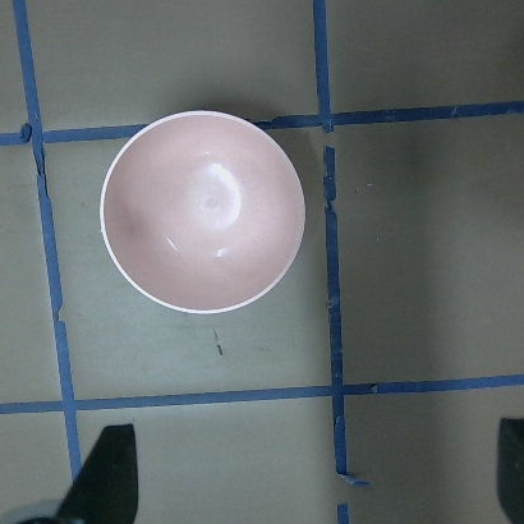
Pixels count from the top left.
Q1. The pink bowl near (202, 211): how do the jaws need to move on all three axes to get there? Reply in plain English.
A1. Estimate: 6.6 cm to the left, 3.4 cm up and 33.4 cm forward.

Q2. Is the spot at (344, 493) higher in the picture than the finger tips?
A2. No.

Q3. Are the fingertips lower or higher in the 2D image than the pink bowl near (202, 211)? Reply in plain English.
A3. In the 2D image, the fingertips appear lower than the pink bowl near (202, 211).

